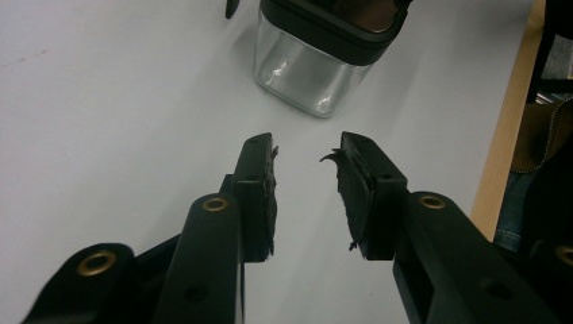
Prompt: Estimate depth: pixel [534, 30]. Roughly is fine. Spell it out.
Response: twenty-nine centimetres

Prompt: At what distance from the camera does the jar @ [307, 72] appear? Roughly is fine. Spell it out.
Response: eighteen centimetres

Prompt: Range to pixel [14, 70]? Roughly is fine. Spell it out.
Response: nineteen centimetres

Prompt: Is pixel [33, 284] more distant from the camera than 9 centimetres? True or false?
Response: true

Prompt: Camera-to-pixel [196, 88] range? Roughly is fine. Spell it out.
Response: twenty-one centimetres

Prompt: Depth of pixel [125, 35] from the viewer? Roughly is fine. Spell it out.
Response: twenty-one centimetres

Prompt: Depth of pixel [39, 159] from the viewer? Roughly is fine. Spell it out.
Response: eighteen centimetres

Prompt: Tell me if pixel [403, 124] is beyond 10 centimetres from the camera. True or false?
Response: true

